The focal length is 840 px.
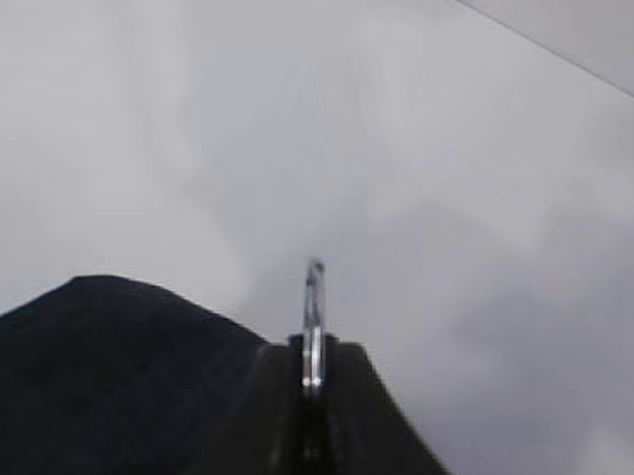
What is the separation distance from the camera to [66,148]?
0.410 meters

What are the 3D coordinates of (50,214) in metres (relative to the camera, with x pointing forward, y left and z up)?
(0.386, 0.121, 0.011)

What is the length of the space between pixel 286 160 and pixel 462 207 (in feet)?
0.281

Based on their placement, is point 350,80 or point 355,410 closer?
point 355,410

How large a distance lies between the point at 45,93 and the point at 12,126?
26 mm

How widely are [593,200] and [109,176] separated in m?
0.223

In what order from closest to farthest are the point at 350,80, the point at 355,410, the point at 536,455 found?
the point at 355,410 → the point at 536,455 → the point at 350,80

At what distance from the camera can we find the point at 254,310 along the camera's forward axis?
0.354 meters

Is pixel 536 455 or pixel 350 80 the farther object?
pixel 350 80

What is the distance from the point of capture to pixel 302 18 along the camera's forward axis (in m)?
0.459

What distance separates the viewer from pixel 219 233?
1.240ft

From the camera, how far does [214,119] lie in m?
0.418

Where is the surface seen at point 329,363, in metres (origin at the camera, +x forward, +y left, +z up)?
(0.108, -0.002, -0.016)

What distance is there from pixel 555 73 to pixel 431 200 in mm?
103

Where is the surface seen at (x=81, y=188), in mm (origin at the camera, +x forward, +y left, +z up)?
(395, 110, 23)

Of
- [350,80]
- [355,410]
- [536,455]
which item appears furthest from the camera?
[350,80]

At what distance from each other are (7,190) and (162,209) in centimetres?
7.4

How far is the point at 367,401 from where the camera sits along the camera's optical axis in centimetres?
9.8

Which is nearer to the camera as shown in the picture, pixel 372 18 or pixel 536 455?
pixel 536 455

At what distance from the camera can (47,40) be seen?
1.503ft

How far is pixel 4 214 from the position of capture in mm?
387

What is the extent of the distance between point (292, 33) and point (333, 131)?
0.075m

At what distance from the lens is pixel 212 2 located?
18.53 inches
